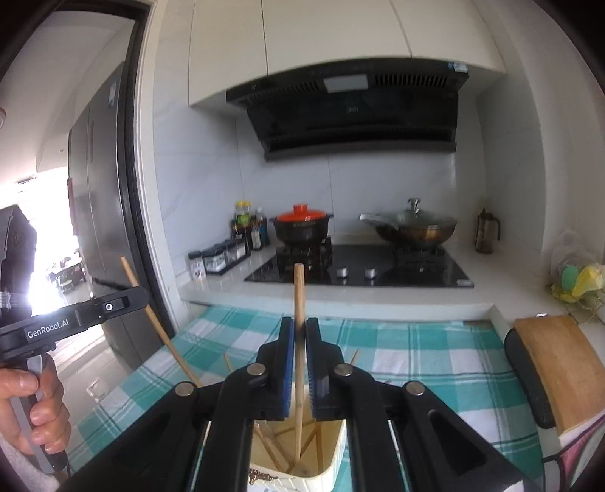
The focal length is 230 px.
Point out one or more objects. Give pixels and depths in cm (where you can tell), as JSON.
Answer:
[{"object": "holder", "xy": [333, 454], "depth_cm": 17.2}, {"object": "cutting board", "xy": [556, 363]}]

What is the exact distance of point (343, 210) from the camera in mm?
1088

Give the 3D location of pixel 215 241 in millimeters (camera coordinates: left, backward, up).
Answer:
(374, -1011, 91)

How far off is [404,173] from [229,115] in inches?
36.25

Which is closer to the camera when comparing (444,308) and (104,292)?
(444,308)

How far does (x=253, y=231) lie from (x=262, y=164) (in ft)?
1.174

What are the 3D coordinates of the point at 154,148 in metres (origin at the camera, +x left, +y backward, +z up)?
(0.507, -0.638, 0.399)

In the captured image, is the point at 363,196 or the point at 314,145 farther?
the point at 363,196

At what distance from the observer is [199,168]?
0.876 meters

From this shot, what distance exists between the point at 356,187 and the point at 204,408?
3.570 feet

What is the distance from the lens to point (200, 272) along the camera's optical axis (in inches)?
32.42

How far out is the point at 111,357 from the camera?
4.817ft

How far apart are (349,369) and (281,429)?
0.292 m

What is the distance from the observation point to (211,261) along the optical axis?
0.857 metres

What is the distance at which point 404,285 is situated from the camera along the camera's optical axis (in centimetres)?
62.6

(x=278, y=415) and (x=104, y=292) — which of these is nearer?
(x=278, y=415)

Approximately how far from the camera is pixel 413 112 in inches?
27.25

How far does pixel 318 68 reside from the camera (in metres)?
0.578
